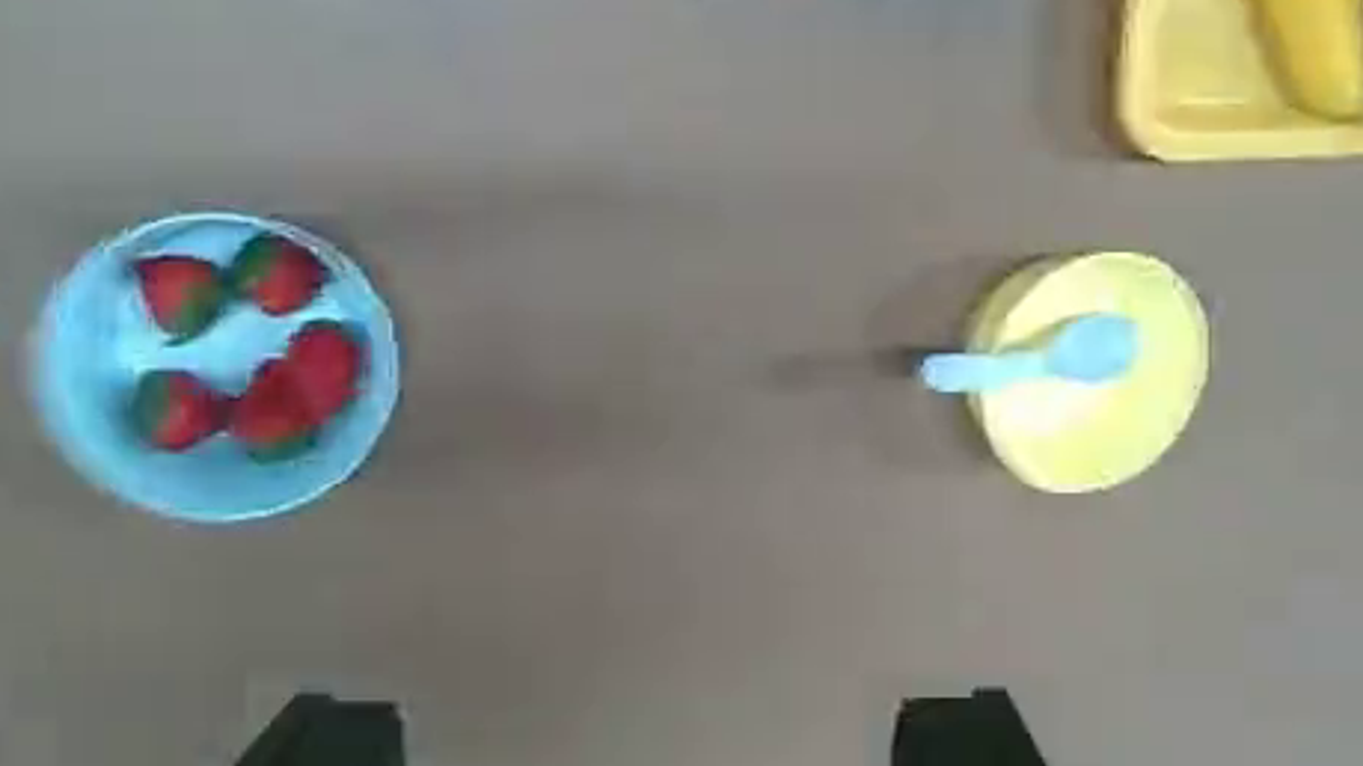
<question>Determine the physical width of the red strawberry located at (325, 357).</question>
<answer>It's about 2.8 cm across.</answer>
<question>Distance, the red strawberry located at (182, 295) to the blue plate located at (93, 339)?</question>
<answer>They're about 4.1 cm apart.</answer>
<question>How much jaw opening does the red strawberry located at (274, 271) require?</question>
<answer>My estimate is 2.9 cm.</answer>
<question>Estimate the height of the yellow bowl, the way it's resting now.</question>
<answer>I'd say 4.6 cm.</answer>
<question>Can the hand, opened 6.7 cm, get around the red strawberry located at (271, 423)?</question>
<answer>Yes.</answer>
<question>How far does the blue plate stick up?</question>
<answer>I'd say 4.6 cm.</answer>
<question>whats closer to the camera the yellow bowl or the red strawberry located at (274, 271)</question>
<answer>The red strawberry is nearer.</answer>
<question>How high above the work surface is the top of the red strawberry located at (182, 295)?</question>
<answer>Its top is 3.9 cm up.</answer>
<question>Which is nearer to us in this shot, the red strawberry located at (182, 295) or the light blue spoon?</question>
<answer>It looks like the red strawberry is nearer.</answer>
